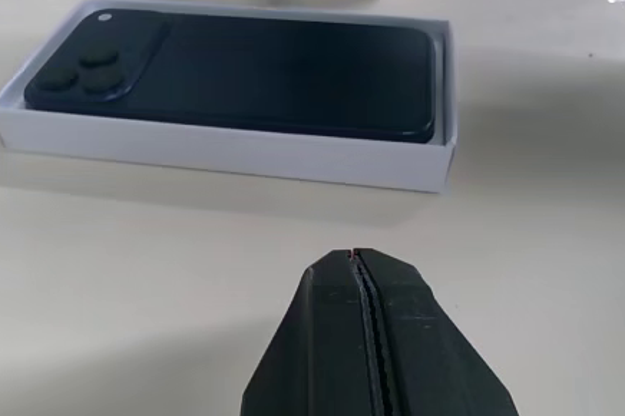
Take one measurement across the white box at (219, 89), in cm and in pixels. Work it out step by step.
True size ~ 16.6 cm
Edges: (17, 74), (451, 107)
Size in pixels = sqrt((451 - 17)**2 + (107 - 74)**2) = 435 px
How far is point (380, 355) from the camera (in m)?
0.068
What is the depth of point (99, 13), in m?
0.250
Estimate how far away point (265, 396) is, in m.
0.069
